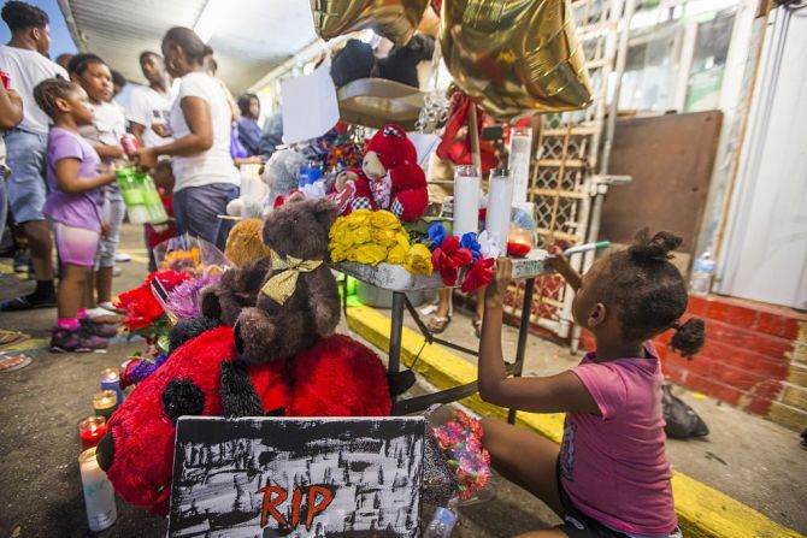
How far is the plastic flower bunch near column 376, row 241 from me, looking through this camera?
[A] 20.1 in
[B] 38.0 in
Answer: [B]
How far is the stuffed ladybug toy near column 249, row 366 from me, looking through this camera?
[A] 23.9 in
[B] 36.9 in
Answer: [B]
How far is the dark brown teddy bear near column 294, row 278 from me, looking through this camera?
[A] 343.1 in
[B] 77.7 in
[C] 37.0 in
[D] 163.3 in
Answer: [C]
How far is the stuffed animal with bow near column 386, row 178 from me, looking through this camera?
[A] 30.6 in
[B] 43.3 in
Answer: [B]
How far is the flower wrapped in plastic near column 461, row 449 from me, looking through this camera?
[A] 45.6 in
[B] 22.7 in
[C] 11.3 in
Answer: [A]
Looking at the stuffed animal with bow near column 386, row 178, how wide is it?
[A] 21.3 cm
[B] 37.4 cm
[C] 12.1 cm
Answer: [A]
